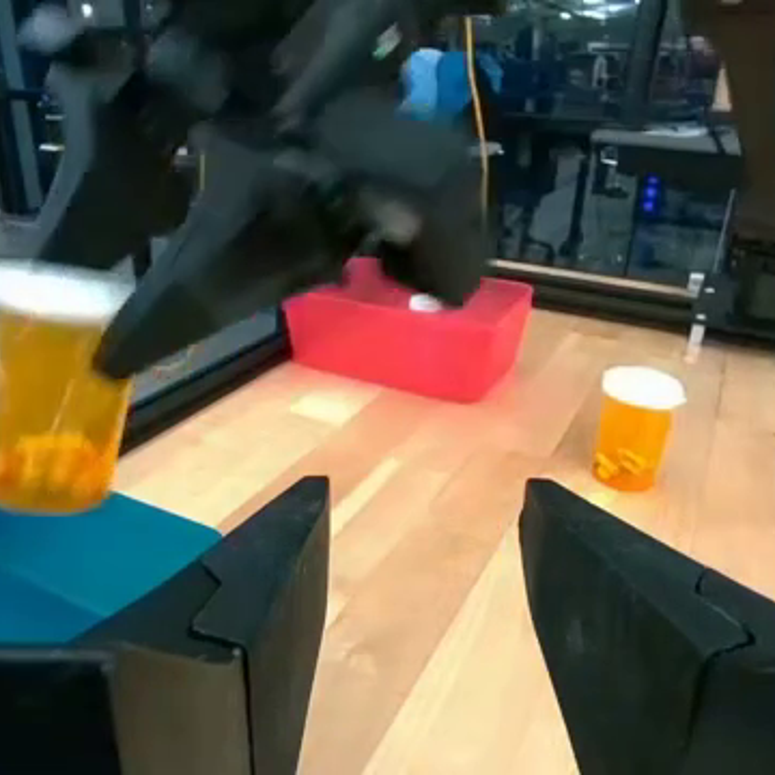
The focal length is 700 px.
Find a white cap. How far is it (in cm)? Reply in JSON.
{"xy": [640, 386], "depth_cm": 41.8}
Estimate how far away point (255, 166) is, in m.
0.196
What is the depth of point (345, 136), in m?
0.186
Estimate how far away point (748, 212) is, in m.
0.614
